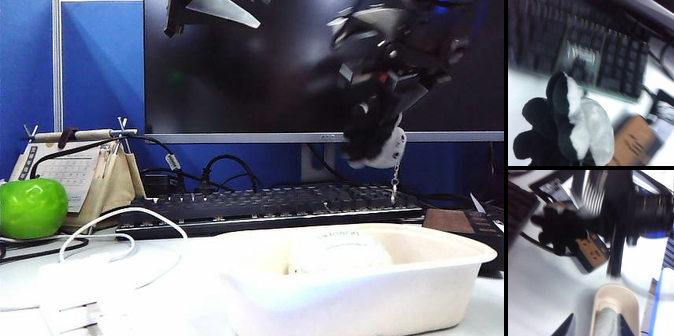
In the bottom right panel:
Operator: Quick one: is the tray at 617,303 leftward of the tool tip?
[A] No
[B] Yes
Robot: A
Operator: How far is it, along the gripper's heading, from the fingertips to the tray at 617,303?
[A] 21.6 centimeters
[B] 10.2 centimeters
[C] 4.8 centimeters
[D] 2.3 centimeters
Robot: A
